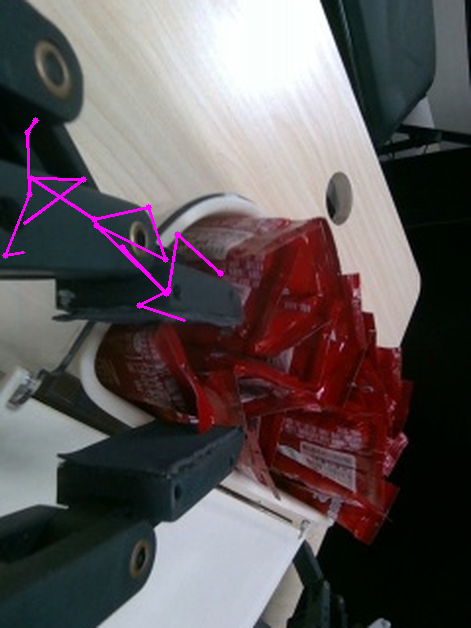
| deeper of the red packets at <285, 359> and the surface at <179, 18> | The surface at <179, 18> |
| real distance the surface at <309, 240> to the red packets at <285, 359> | 3.6 cm |
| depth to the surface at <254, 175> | 32.5 cm |
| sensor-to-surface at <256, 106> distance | 31.8 cm |
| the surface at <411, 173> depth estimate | 146.4 cm |
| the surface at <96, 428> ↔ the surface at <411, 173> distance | 157.5 cm |
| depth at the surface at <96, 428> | 11.3 cm |
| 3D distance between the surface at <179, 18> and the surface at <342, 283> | 22.2 cm |
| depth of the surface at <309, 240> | 11.8 cm |
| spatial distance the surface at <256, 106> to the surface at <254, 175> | 4.8 cm |
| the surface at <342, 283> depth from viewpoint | 13.1 cm |
